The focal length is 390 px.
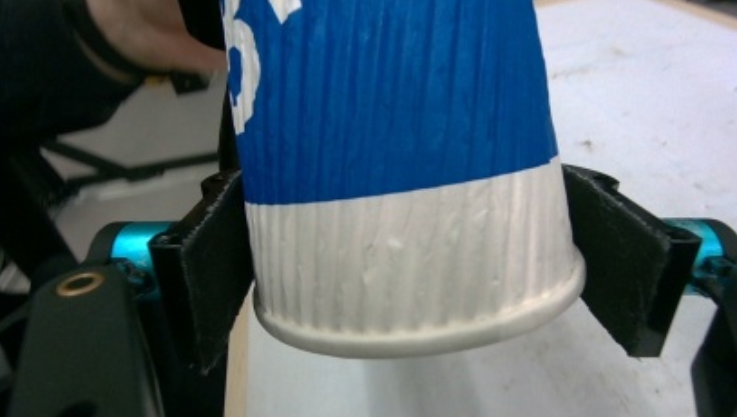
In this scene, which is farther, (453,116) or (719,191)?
(719,191)

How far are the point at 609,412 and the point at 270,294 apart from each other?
0.16 metres

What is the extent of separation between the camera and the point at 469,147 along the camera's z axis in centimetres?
6.7

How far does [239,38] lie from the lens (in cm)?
7.2

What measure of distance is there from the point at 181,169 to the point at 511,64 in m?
1.75

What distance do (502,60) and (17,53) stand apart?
32.1 cm

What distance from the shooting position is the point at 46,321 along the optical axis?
0.195ft

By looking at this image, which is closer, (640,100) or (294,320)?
(294,320)

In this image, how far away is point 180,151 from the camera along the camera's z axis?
67.23 inches

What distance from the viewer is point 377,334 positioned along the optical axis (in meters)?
0.07

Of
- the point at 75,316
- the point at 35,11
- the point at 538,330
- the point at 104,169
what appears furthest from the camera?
the point at 104,169

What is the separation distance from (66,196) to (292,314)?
1.85 m

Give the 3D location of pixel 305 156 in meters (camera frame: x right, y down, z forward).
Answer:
(-0.011, -0.009, 0.071)

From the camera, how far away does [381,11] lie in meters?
0.06

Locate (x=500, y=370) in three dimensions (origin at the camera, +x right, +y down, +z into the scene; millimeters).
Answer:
(62, 76, 182)

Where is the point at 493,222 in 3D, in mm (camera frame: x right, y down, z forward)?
(22, 2, 70)

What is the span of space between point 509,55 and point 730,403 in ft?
0.22

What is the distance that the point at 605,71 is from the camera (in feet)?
1.24

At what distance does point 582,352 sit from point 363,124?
175 mm

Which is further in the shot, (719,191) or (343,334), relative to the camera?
(719,191)

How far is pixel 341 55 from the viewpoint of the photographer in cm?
6.6

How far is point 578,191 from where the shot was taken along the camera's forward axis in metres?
0.10

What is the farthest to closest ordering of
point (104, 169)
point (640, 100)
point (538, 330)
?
1. point (104, 169)
2. point (640, 100)
3. point (538, 330)
